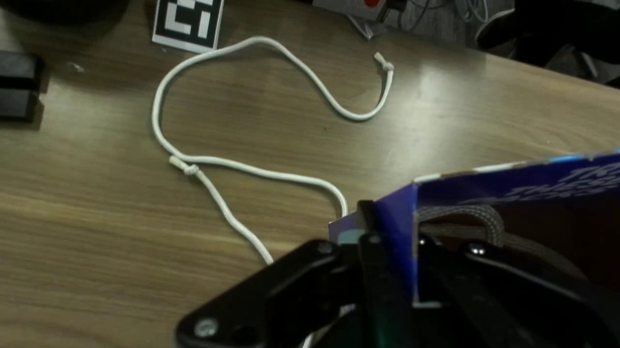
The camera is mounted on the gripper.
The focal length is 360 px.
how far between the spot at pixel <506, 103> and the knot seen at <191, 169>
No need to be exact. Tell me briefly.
About 387 mm, straight-line.
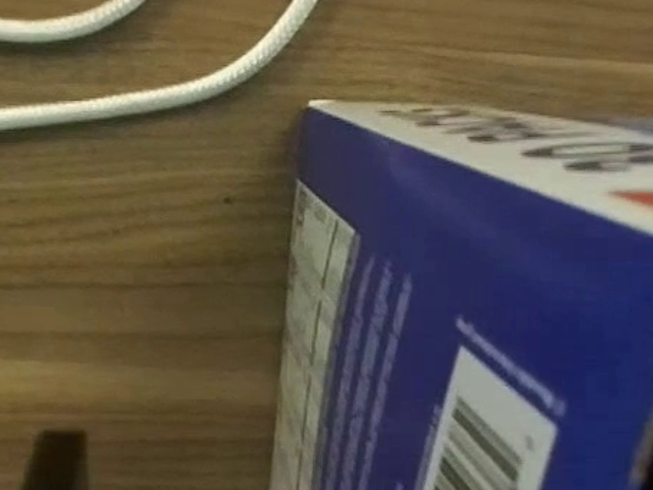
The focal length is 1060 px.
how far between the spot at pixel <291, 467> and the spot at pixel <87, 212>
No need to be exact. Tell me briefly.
About 103 mm, straight-line.
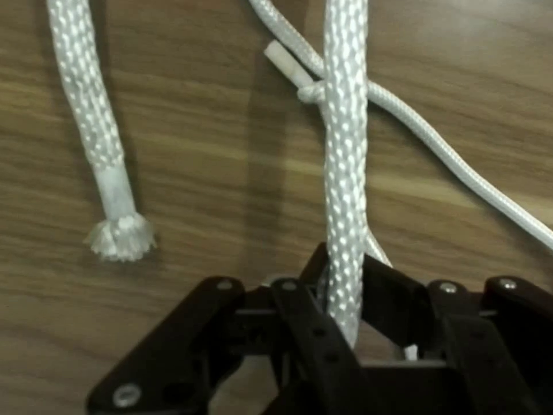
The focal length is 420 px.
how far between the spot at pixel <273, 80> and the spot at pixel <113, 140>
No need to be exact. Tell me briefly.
About 65 mm, straight-line.
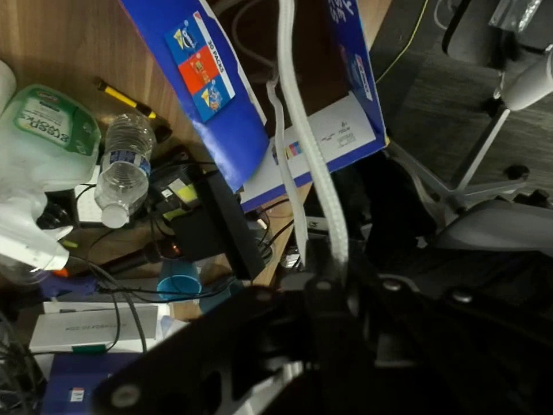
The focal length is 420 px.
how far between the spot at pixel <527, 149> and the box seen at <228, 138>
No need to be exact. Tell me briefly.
About 1672 mm, straight-line.
